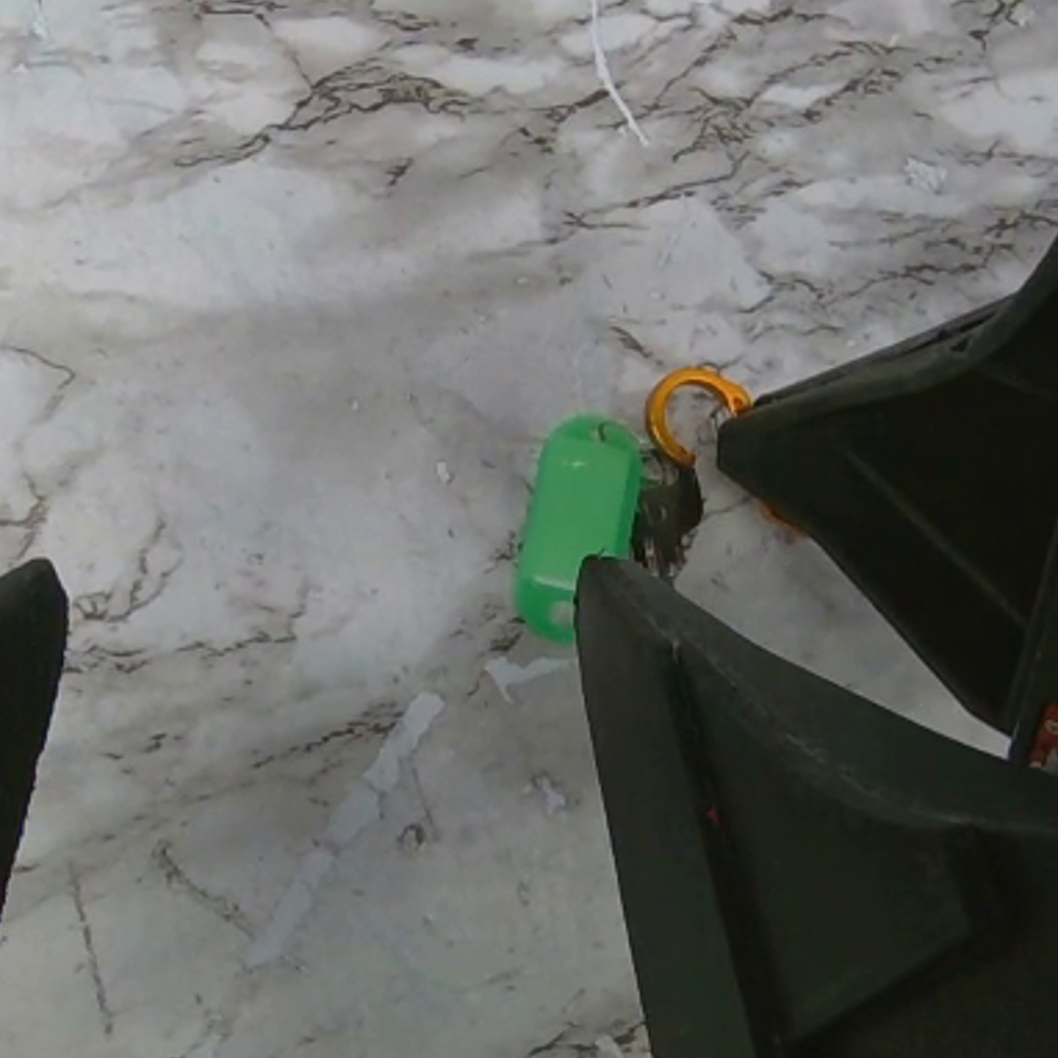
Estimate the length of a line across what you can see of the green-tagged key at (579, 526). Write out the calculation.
Physical size ≈ 4.9 cm
Edges: (557, 640), (602, 415)
Size in pixels = √((602 - 557)² + (640 - 415)²) = 229 px
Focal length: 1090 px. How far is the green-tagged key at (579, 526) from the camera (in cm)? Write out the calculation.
Depth = focal length × physical size / size in pixels = 1090 × 4.9 / 229 = 23.3 cm
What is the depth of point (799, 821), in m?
0.07
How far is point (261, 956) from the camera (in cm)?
20.9
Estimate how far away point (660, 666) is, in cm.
10.9
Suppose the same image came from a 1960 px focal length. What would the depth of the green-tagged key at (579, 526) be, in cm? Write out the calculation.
Depth = focal length × physical size / size in pixels = 1960 × 4.9 / 229 = 41.9 cm
